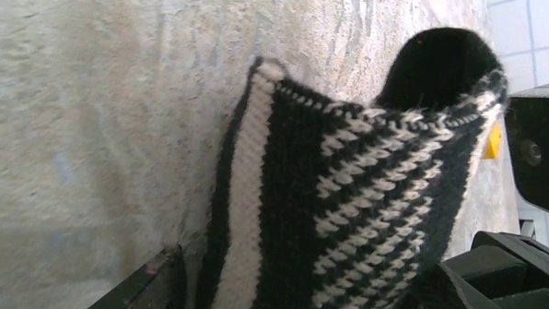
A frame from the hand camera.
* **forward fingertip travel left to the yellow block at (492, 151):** 19.1 cm.
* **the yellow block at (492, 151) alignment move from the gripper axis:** Right 17.0 cm, down 7.3 cm.
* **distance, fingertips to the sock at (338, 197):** 4.2 cm.
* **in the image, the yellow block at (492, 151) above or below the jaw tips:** Above.
